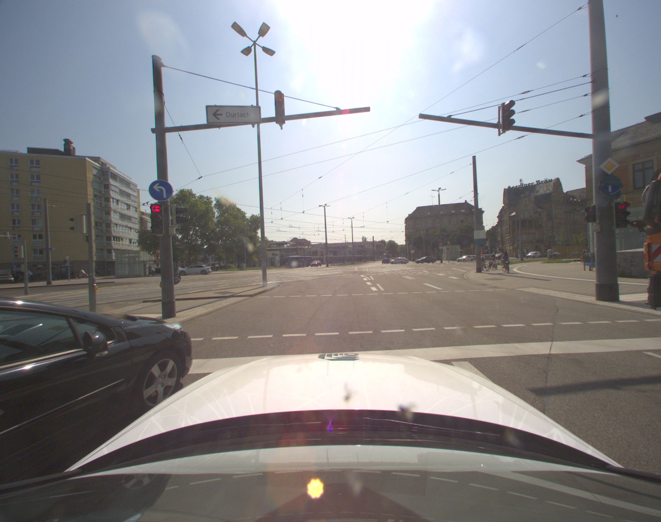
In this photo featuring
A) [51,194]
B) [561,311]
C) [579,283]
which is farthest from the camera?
[51,194]

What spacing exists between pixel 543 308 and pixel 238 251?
71.1m

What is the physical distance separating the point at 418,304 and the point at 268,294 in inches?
269

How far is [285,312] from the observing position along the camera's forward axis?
7500mm

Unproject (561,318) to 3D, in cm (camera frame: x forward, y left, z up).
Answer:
(608, -557, -142)

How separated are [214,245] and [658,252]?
69938 millimetres

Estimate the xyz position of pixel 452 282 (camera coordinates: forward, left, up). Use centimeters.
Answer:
(1534, -728, -142)

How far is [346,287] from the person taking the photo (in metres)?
14.2

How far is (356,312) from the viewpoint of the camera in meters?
7.25

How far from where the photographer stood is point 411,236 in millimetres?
79745

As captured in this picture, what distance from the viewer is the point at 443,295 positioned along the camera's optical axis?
33.6 ft

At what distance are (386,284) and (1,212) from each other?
69501mm

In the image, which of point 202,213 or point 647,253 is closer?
point 647,253

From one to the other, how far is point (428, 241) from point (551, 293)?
241 feet

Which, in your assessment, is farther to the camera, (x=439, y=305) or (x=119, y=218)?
(x=119, y=218)

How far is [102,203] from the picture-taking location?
170ft

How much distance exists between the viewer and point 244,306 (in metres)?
8.49

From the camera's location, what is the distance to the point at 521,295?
9906 millimetres

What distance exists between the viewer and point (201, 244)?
6392cm

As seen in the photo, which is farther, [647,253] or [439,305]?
[439,305]

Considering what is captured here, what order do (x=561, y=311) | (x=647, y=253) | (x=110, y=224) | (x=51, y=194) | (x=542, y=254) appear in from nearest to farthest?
(x=647, y=253) → (x=561, y=311) → (x=51, y=194) → (x=110, y=224) → (x=542, y=254)

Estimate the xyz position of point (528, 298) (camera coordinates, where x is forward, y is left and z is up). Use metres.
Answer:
(9.22, -7.21, -1.43)

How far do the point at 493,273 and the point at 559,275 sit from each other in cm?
442
